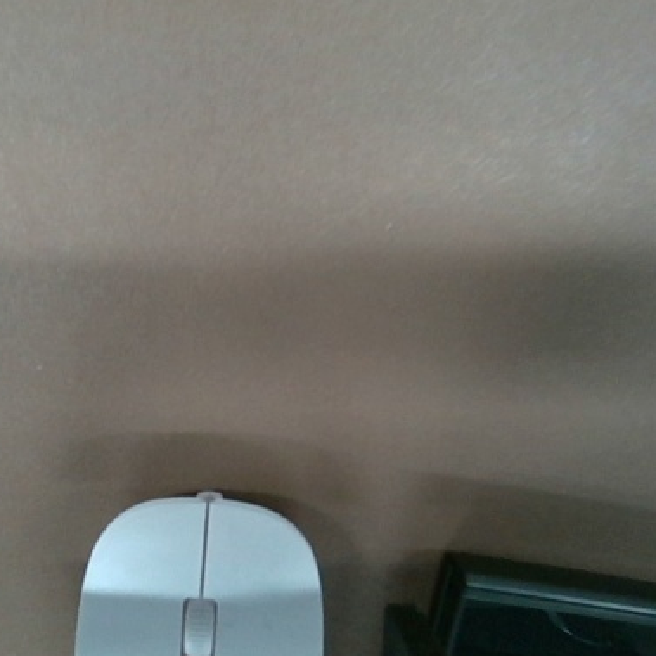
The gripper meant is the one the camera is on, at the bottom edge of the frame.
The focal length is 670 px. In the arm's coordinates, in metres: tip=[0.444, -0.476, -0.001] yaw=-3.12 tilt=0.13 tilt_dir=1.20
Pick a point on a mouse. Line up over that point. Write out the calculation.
Mouse: at (201, 646)
Spot straight below the gripper: (186, 645)
Error right in the image: about 0.005 m
Error up in the image: about 0.010 m
Image right, in the arm's axes = (cos(yaw), sin(yaw)) = (cos(-3.12), sin(-3.12)) = (-1.000, -0.022)
Image up, in the arm's axes = (-sin(yaw), cos(yaw)) = (0.022, -1.000)
Move = error right * image right + error up * image up = 0.005 * (-1.000, -0.022) + 0.010 * (0.022, -1.000) = (-0.005, -0.010) m
New position = tip + move = (0.444, -0.476) + (-0.005, -0.010) = (0.439, -0.486) m
Length of the move = sqrt((-0.005)^2 + (-0.010)^2) = 0.011 m
Already lined up (within 0.02 m)? 0.011 < 0.02, so yes
